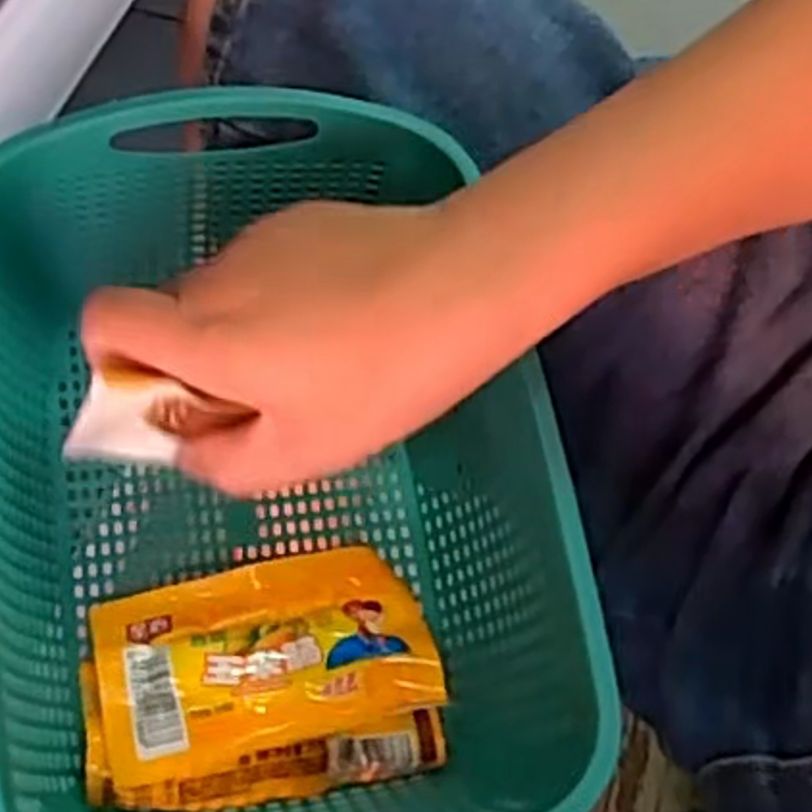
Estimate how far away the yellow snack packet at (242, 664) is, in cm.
38.8
